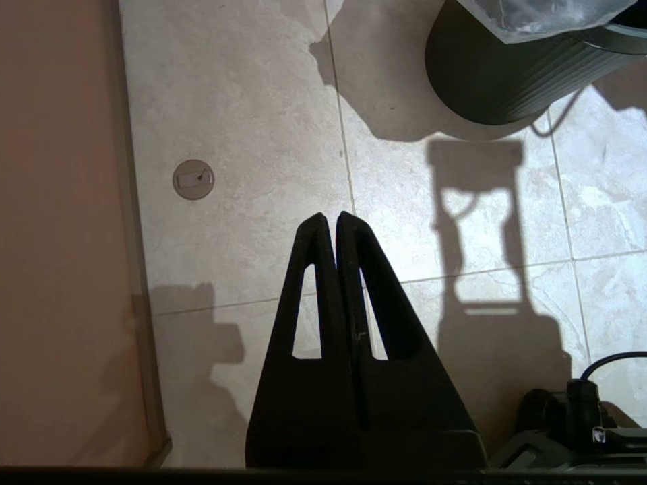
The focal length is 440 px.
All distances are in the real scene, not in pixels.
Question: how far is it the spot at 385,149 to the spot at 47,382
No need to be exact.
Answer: 20 in

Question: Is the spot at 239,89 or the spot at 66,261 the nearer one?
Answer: The spot at 66,261

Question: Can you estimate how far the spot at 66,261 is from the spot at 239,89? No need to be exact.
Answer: 14 in

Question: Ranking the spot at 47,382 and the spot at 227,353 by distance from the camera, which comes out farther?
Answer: The spot at 227,353

